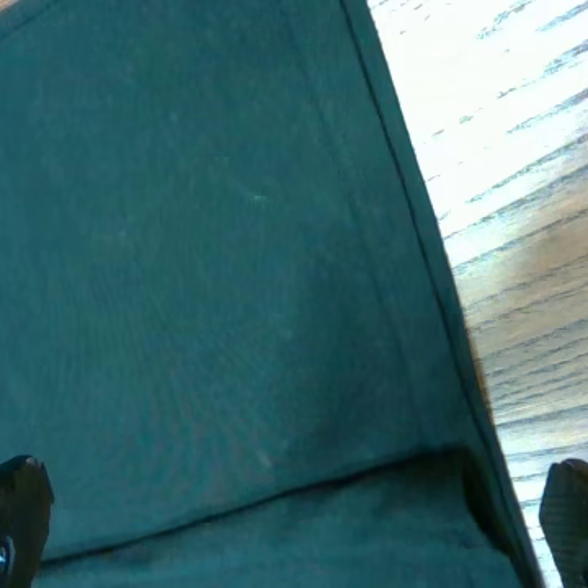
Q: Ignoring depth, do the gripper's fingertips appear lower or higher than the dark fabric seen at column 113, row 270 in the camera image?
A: lower
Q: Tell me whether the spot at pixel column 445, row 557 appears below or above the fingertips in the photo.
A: below
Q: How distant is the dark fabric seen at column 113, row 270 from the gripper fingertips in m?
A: 0.146 m
